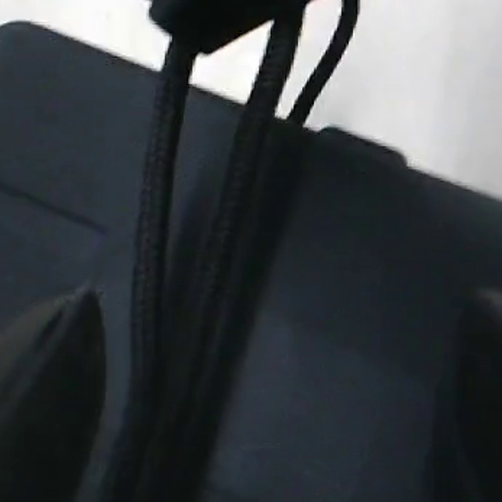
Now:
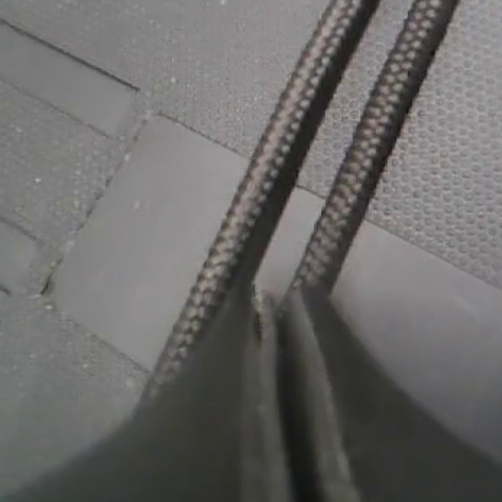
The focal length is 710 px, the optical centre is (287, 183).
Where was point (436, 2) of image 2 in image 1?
[280, 175]
